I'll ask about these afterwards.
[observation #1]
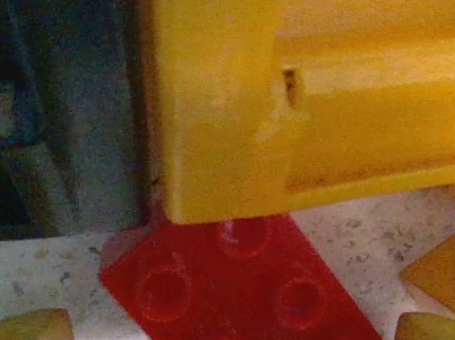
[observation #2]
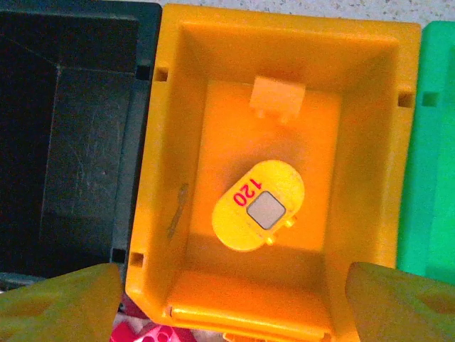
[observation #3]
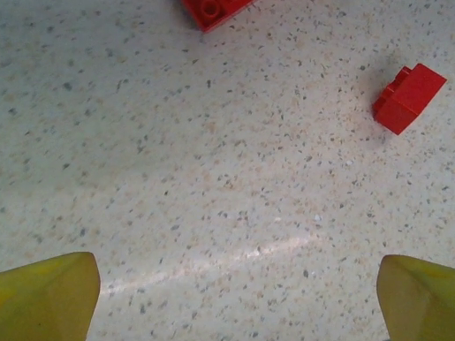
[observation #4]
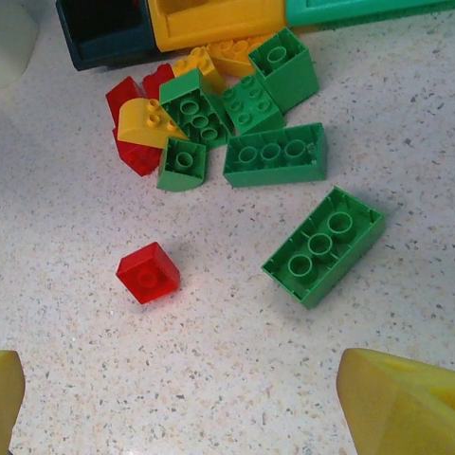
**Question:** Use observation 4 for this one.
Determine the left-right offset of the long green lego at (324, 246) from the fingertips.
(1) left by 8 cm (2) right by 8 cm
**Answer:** (2) right by 8 cm

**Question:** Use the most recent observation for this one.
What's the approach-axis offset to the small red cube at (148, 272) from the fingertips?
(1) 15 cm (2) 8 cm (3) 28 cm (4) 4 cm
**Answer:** (1) 15 cm

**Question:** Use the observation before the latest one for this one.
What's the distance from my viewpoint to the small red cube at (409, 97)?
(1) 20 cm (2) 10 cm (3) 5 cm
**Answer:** (1) 20 cm

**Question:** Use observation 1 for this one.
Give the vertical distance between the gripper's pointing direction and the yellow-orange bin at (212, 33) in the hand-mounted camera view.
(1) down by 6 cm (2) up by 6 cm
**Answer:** (2) up by 6 cm

